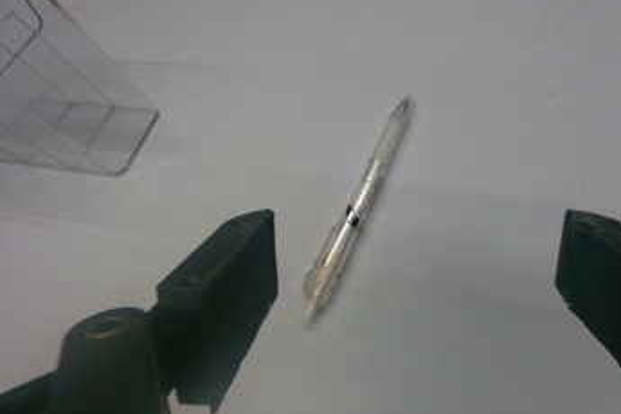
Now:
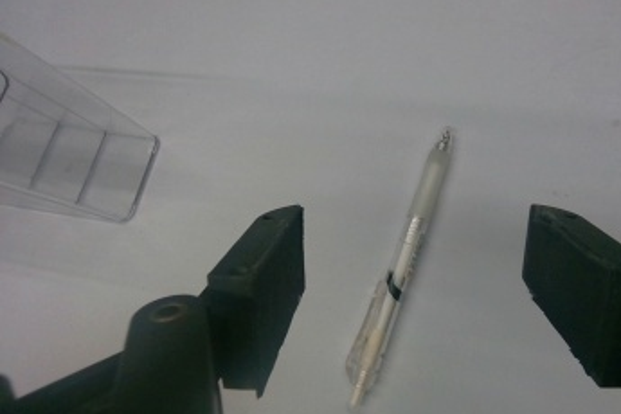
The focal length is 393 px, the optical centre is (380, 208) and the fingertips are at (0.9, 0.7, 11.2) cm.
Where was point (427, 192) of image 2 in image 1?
[387, 141]
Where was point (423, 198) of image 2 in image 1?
[384, 146]
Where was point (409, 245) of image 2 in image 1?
[369, 183]
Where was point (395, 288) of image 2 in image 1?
[353, 218]
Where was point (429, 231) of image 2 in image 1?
[387, 175]
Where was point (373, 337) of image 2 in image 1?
[330, 259]
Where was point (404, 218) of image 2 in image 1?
[366, 162]
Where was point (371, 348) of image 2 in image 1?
[327, 268]
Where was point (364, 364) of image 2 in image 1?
[320, 281]
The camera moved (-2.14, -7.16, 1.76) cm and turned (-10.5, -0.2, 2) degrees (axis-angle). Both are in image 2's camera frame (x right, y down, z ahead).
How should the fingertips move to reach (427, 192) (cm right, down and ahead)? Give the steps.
Same point in image 1: (387, 141)
Lens distortion: small
Without the rotation = (387, 141) rotated by (10.5, 0.2, -2) degrees = (385, 63)
Shift in y = 63 - 192 = -129 px
Pixels from centre = 63 - 208 = -145 px
Depth = (focal length · move down - pixels from centre · move ahead) / shift = (393 · (-7.16) - (-145) · 1.76) / (-129) = (-2813.88 - (-255.2)) / (-129) = -2558.68 / (-129) = 19.8 cm
Right of the camera = (x - centre x) · depth / focal length = (427 - 380) · 19.8 / 393 = 2.4 cm
Down from the camera = (y - centre y) · depth / focal length = (192 - 208) · 19.8 / 393 = -0.8 cm
From the fingertips = (right, down, depth) - fingertips = (2.4, -0.8, 19.8) - (0.9, 0.7, 11.2) = (1.5, -1.5, 8.6) cm
Is that point where the fingertips would close? no
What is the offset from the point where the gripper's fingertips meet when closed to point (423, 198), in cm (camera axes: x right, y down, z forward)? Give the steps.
Same point in image 1: (384, 146)
Lens distortion: small
Without the rotation = (384, 146) rotated by (10.5, 0.2, -2) degrees = (382, 69)
Shift in y = 69 - 198 = -129 px
Pixels from centre = 69 - 208 = -139 px
Depth = (focal length · move down - pixels from centre · move ahead) / shift = (393 · (-7.16) - (-139) · 1.76) / (-129) = (-2813.88 - (-244.64)) / (-129) = -2569.24 / (-129) = 19.9 cm
Right of the camera = (x - centre x) · depth / focal length = (423 - 380) · 19.9 / 393 = 2.2 cm
Down from the camera = (y - centre y) · depth / focal length = (198 - 208) · 19.9 / 393 = -0.5 cm
From the fingertips = (right, down, depth) - fingertips = (2.2, -0.5, 19.9) - (0.9, 0.7, 11.2) = (1.3, -1.2, 8.7) cm
Is that point where the fingertips would close? no
